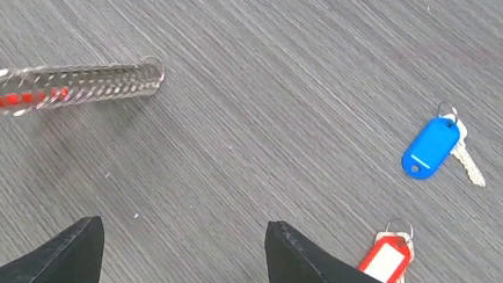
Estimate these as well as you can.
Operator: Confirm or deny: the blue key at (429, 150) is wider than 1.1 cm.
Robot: yes
